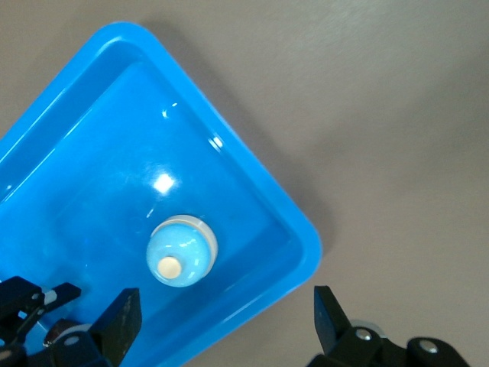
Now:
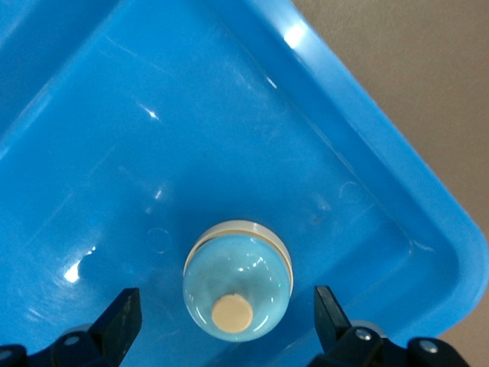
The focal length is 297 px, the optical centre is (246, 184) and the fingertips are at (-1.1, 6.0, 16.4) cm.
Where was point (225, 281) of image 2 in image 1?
[166, 249]
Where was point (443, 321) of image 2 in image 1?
[299, 279]
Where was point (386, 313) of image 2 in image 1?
[271, 276]
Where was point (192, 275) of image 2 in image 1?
[150, 246]
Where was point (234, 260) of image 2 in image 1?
[173, 237]
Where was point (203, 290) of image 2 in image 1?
[154, 255]
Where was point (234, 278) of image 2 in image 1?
[172, 248]
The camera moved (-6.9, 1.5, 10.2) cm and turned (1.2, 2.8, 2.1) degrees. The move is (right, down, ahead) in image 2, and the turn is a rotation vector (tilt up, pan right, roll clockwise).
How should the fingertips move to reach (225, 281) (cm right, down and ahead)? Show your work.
Same point in image 1: (166, 249)
Lens distortion: small
Corrected for the turn = (166, 249) rotated by (-1.2, -2.8, -2.1) degrees = (152, 260)
Shift in x = 152 - 225 = -73 px
Pixels from centre = 152 - 246 = -94 px
Depth = (focal length * move right - pixels from centre * move ahead) / shift = (297 * (-6.9) - (-94) * 10.2) / (-73) = (-2049.3 - (-958.8)) / (-73) = -1090.5 / (-73) = 14.9 cm
Right of the camera = (x - centre x) * depth / focal length = (225 - 246) * 14.9 / 297 = -1.1 cm
Down from the camera = (y - centre y) * depth / focal length = (281 - 184) * 14.9 / 297 = 4.9 cm
From the fingertips = (right, down, depth) - fingertips = (-1.1, 4.9, 14.9) - (-1.1, 6.0, 16.4) = (0.0, -1.1, -1.5) cm
Would the fingertips close on that exact spot? maybe
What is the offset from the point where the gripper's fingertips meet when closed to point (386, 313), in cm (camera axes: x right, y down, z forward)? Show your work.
Same point in image 1: (271, 276)
Lens distortion: small
Corrected for the turn = (271, 276) rotated by (-1.2, -2.8, -2.1) degrees = (260, 282)
Shift in x = 260 - 386 = -126 px
Pixels from centre = 260 - 246 = 14 px
Depth = (focal length * move right - pixels from centre * move ahead) / shift = (297 * (-6.9) - 14 * 10.2) / (-126) = (-2049.3 - 142.8) / (-126) = -2192.1 / (-126) = 17.4 cm
Right of the camera: about 8.3 cm
Down from the camera: about 7.7 cm
From the fingertips = (right, down, depth) - fingertips = (8.3, 7.7, 17.4) - (-1.1, 6.0, 16.4) = (9.4, 1.7, 1.0) cm
Would the fingertips close on that exact spot? no
